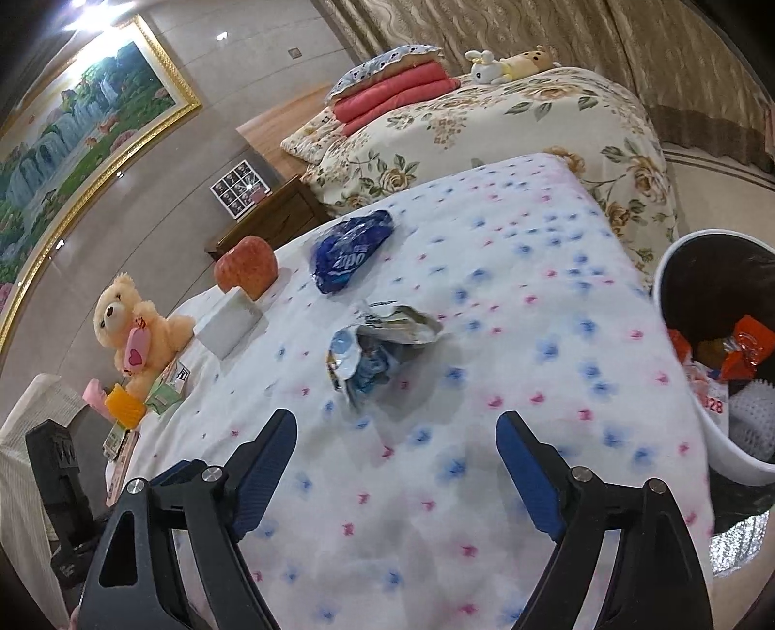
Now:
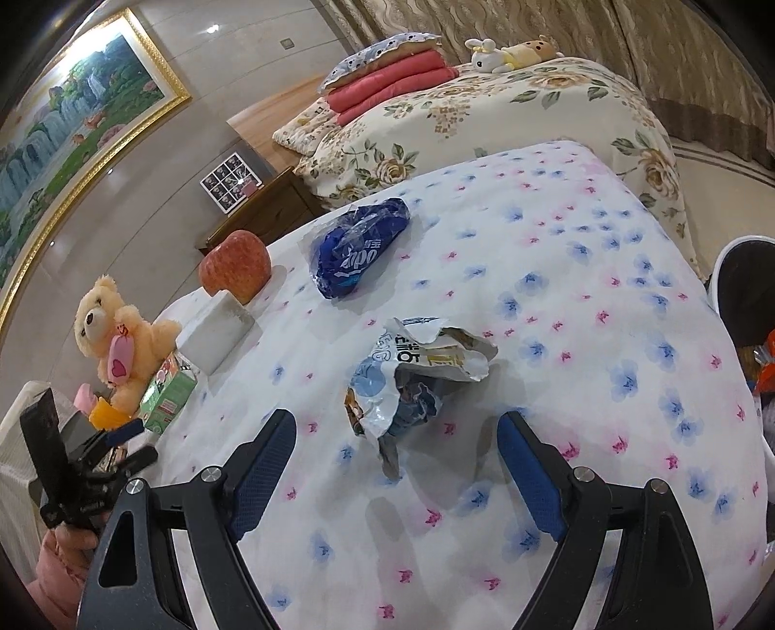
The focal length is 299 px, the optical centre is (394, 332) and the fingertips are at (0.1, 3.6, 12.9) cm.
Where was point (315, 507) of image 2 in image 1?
[303, 452]
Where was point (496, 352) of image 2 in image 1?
[442, 327]
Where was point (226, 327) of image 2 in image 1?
[238, 318]
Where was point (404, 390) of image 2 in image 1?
[368, 350]
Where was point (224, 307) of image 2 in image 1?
[236, 301]
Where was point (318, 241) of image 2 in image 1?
[316, 246]
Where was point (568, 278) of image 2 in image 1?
[511, 272]
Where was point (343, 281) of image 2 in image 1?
[335, 279]
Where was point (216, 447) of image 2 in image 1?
[226, 415]
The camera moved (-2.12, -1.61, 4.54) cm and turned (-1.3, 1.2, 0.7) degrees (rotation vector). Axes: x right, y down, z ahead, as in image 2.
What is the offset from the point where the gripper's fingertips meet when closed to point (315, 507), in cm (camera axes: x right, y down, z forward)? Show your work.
In image 1: (303, 452)
Lens distortion: too large to triangulate
Depth by eye ~ 12.9 cm
Right of the camera ~ -4.0 cm
Down from the camera ~ 8.8 cm
Offset = (right, down, depth) - fingertips = (-4.0, 8.8, 12.9) - (0.1, 3.6, 12.9) = (-4.1, 5.2, 0.0) cm
Between the fingers? no
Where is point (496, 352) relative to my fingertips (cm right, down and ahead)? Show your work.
In image 1: (442, 327)
Lens distortion: too large to triangulate
Depth by eye ~ 12.7 cm
Right of the camera ~ 4.5 cm
Down from the camera ~ 0.9 cm
Offset = (right, down, depth) - fingertips = (4.5, 0.9, 12.7) - (0.1, 3.6, 12.9) = (4.4, -2.7, -0.2) cm
Between the fingers? no
